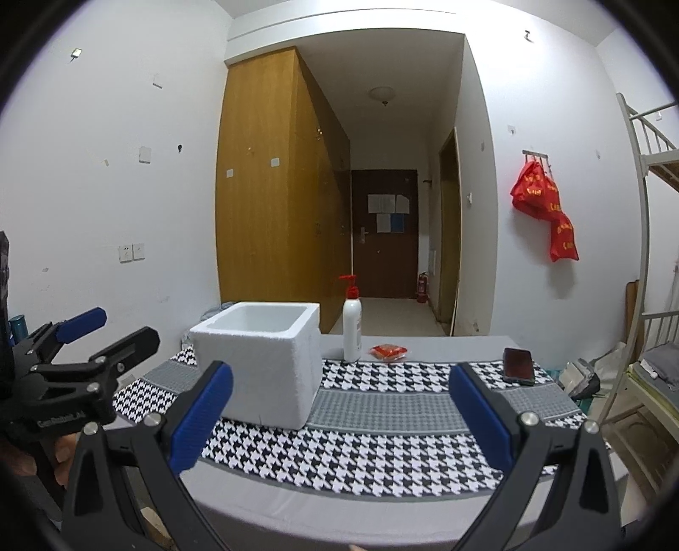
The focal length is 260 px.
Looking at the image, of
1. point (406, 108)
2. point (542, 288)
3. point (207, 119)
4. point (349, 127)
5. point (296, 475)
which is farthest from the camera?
point (349, 127)

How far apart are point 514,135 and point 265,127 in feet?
5.327

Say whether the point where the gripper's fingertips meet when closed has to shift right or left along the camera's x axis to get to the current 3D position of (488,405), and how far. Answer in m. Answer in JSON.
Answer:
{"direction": "right", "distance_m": 0.052}

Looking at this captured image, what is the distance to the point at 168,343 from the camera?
1.270 m

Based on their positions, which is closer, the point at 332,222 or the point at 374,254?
the point at 332,222

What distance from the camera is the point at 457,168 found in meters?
2.042

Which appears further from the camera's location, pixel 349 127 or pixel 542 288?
pixel 349 127

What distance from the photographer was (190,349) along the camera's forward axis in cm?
63.7

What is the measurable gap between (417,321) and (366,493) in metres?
2.971

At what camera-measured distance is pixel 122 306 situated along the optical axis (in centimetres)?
94.3

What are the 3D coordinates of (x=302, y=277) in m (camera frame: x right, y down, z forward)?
(-0.279, -0.083, 1.932)

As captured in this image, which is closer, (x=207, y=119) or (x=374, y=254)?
(x=207, y=119)

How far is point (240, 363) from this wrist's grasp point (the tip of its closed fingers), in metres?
0.265

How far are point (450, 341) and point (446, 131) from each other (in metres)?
2.484

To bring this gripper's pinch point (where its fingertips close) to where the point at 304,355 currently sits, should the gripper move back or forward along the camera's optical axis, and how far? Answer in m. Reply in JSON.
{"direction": "forward", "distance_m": 0.240}

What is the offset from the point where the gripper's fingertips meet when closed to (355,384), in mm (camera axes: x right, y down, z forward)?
(30, 156, 366)

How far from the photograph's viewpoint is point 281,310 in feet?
1.605

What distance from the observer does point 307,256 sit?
201.7 centimetres

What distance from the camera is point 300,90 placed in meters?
1.552

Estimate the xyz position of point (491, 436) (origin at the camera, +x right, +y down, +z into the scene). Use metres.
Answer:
(0.052, 0.051, 0.067)

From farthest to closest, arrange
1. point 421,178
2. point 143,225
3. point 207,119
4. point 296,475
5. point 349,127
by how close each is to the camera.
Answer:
point 421,178
point 349,127
point 207,119
point 143,225
point 296,475

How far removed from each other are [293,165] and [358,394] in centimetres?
158.7

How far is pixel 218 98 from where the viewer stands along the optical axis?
1.433 meters

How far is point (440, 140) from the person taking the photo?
2491 millimetres

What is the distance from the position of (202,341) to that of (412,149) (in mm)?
4188

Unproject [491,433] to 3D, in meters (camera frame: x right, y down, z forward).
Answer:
(0.052, 0.050, 0.068)

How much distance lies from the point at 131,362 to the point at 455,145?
2.612m
